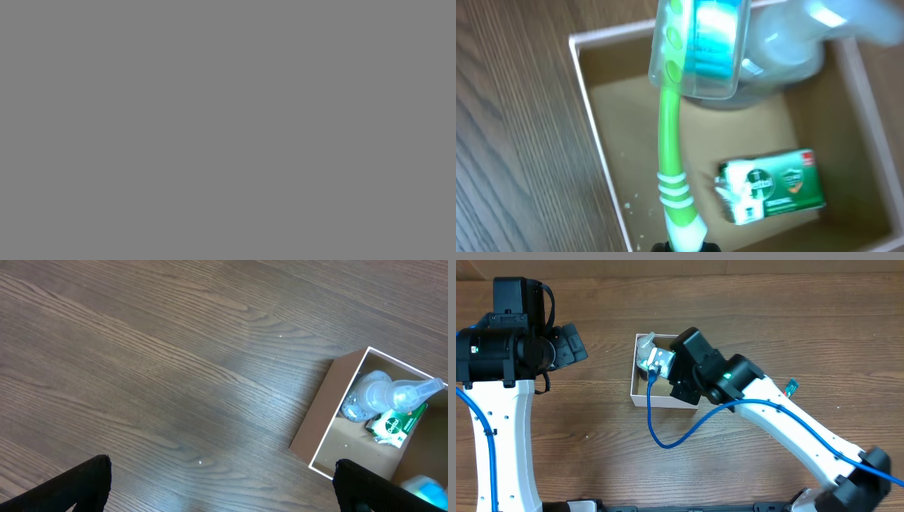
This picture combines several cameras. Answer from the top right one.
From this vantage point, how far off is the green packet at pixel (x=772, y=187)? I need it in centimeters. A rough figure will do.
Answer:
28 cm.
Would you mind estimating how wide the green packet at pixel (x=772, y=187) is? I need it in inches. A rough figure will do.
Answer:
2 in.
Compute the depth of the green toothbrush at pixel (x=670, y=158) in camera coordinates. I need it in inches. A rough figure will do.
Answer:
3 in.
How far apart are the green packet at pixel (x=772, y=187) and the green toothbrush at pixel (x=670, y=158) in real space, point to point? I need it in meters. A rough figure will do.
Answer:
0.21 m.
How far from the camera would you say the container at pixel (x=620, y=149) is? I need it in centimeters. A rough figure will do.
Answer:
28 cm.
